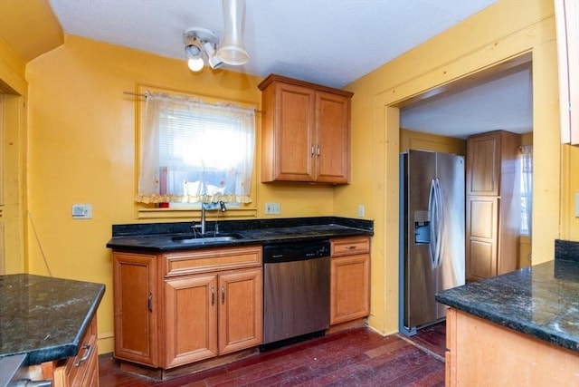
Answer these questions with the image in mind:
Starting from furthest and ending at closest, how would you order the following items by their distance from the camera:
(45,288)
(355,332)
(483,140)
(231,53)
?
(483,140)
(355,332)
(231,53)
(45,288)

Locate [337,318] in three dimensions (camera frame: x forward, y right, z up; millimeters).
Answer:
(2432, 424, -1095)

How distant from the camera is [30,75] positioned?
1.95 metres

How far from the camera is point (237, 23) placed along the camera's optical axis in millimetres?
1458

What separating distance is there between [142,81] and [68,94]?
52 cm

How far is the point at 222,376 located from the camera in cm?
190

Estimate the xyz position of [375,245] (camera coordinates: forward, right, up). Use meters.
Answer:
(2.57, 0.80, -0.48)

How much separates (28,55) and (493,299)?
9.66 feet

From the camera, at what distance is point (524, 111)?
323 cm

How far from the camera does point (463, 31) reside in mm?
1838

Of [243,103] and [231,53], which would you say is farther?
[243,103]

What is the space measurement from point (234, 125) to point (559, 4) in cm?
215

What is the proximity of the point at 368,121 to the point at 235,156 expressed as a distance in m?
1.30

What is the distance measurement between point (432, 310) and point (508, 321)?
2108mm

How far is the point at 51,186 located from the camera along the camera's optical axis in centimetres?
201

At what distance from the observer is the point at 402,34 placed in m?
2.01

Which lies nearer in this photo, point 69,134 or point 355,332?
point 69,134

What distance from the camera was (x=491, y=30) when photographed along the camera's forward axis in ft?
5.54

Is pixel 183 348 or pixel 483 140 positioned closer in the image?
pixel 183 348

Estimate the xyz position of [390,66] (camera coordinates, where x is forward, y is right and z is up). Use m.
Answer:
(2.41, 0.88, 1.10)

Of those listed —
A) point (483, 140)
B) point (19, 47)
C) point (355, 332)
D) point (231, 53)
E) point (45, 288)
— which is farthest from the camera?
point (483, 140)

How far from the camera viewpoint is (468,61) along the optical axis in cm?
182

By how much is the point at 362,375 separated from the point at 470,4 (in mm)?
2478
